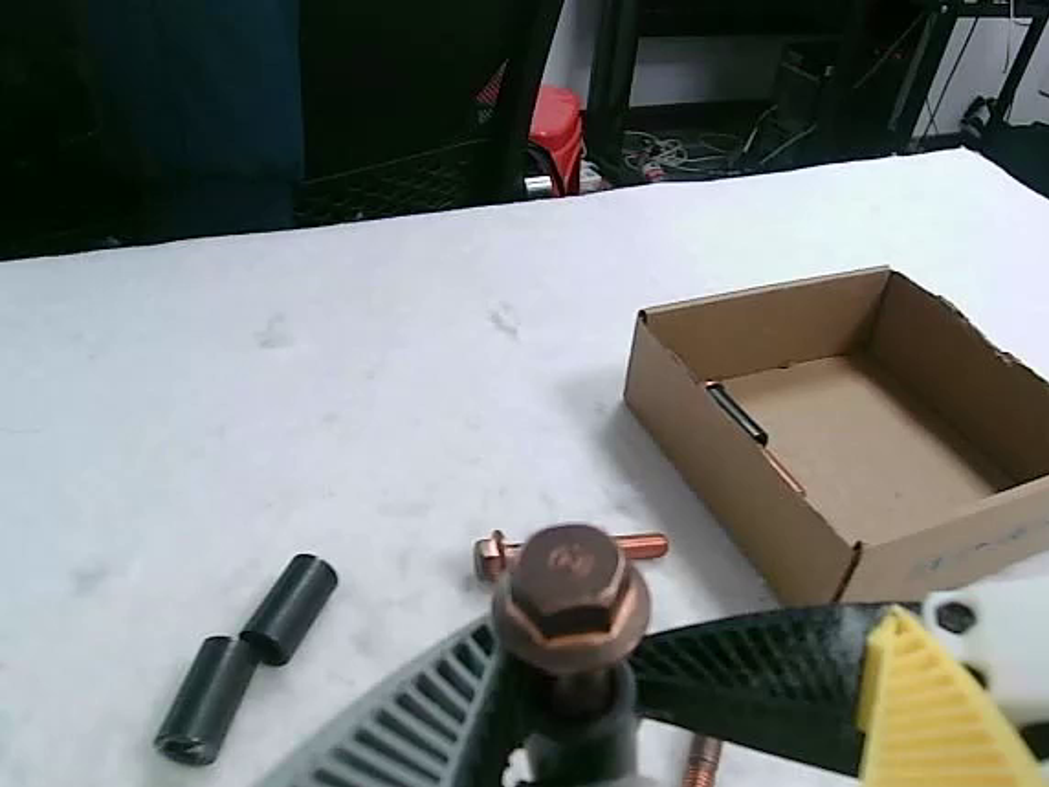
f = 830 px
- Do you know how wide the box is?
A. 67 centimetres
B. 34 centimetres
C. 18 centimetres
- C
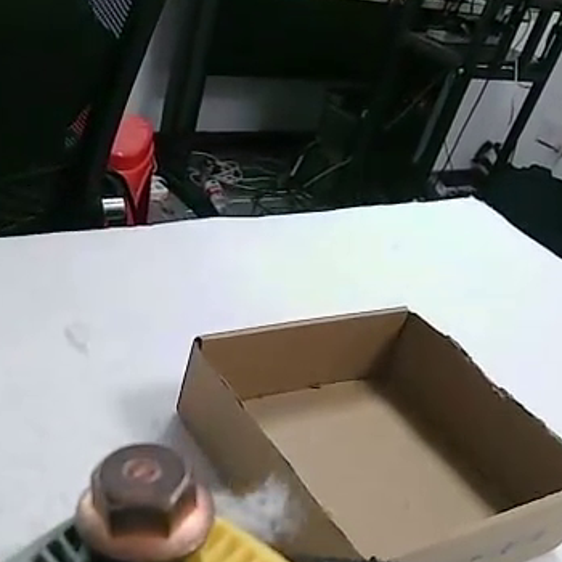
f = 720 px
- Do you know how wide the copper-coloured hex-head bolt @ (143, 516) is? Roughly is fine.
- 2 centimetres
